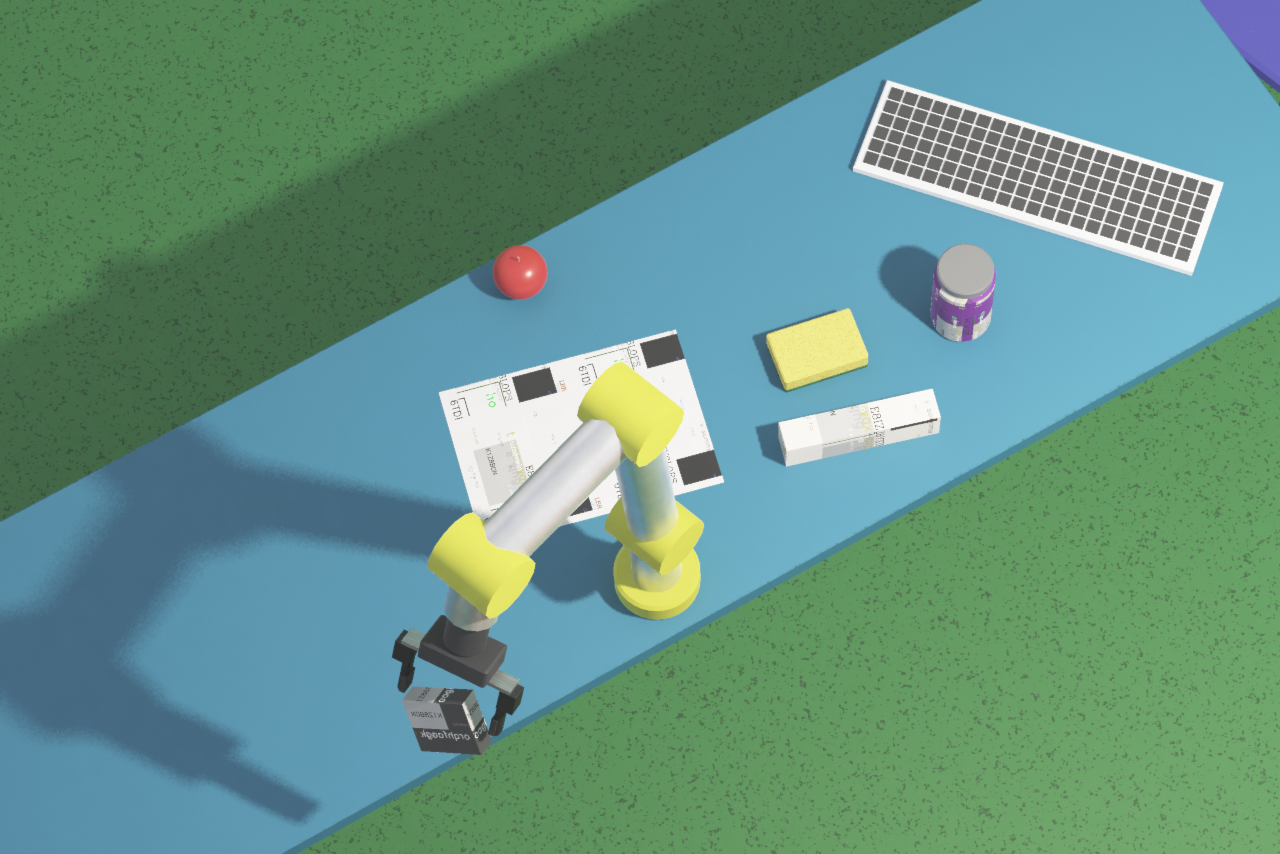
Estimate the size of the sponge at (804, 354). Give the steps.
True size ≈ 10.9 cm
Opposite edges: (774, 364), (860, 336)
Size in pixels = √((860 - 774)² + (364 - 336)²) = 90 px
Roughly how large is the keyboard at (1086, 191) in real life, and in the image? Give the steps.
True size ≈ 43.1 cm
Opposite edges: (870, 125), (1207, 229)
Size in pixels = √((1207 - 870)² + (229 - 125)²) = 353 px
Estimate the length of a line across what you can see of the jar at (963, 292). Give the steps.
True size ≈ 7.3 cm
Opposite edges: (932, 289), (993, 296)
Size in pixels = √((993 - 932)² + (296 - 289)²) = 61 px
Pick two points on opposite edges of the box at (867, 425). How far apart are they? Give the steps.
True size ≈ 19.3 cm
Opposite edges: (780, 444), (938, 410)
Size in pixels = √((938 - 780)² + (444 - 410)²) = 162 px
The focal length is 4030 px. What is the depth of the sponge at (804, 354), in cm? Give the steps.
Depth = focal length · true size / size in pixels = 4030 · 10.9 / 90 = 488.1 cm
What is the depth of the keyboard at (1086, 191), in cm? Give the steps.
Depth = focal length · true size / size in pixels = 4030 · 43.1 / 353 = 492.0 cm
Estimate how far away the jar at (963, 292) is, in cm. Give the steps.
Depth = focal length · true size / size in pixels = 4030 · 7.3 / 61 = 482.3 cm
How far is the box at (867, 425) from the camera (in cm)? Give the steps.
Depth = focal length · true size / size in pixels = 4030 · 19.3 / 162 = 480.1 cm
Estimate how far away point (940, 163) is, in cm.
495.2
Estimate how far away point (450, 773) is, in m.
5.390
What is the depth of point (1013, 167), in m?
4.947
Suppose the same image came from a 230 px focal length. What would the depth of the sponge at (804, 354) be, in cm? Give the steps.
Depth = focal length · true size / size in pixels = 230 · 10.9 / 90 = 27.9 cm
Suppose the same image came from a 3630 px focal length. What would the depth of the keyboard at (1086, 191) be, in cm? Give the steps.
Depth = focal length · true size / size in pixels = 3630 · 43.1 / 353 = 443.2 cm
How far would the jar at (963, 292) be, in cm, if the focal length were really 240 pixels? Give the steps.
Depth = focal length · true size / size in pixels = 240 · 7.3 / 61 = 28.7 cm
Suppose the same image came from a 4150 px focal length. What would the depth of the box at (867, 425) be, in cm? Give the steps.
Depth = focal length · true size / size in pixels = 4150 · 19.3 / 162 = 494.4 cm
